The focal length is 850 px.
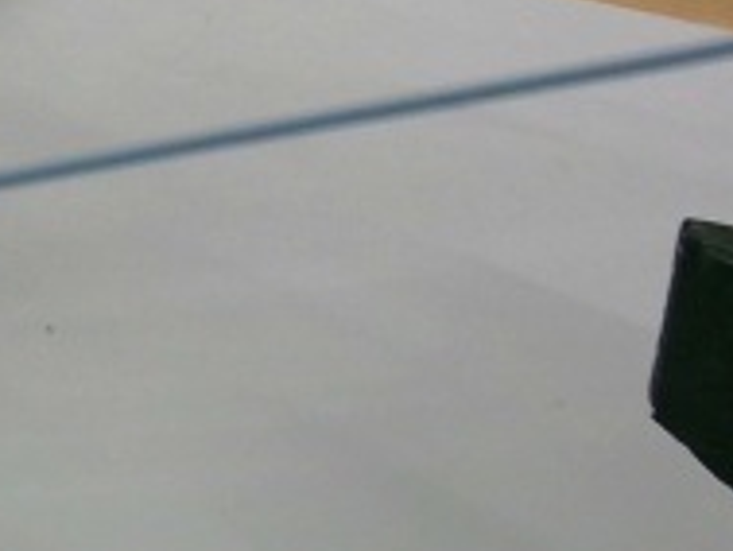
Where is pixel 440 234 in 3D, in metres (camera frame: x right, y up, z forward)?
(0.024, 0.015, 0.303)

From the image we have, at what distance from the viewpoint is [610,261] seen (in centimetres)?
29.4

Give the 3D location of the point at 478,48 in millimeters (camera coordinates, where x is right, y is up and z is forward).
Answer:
(49, 102, 386)

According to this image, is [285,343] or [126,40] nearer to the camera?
[285,343]

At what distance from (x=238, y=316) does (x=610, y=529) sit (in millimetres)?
124

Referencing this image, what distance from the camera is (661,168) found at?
326mm

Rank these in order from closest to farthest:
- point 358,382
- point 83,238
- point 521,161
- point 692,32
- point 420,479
1. point 420,479
2. point 358,382
3. point 83,238
4. point 521,161
5. point 692,32

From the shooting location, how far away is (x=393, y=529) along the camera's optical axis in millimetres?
229

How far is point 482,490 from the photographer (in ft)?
0.78

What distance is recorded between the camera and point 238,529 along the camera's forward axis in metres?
0.23

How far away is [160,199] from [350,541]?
154 mm

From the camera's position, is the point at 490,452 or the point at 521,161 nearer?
the point at 490,452

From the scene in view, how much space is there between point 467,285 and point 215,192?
103 mm

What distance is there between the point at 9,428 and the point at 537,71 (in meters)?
0.26

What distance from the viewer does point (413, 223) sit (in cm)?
30.8

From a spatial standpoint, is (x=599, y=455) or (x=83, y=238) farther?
(x=83, y=238)

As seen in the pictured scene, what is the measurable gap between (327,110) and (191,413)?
0.15 meters

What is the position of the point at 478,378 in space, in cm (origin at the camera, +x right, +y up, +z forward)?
(3.2, -3.0, 26.2)

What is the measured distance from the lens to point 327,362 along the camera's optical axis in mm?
266

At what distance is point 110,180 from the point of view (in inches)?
12.91

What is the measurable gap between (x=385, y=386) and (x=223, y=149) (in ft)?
0.43

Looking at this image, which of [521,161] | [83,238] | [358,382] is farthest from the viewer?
[521,161]

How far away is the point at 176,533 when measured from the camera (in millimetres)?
227
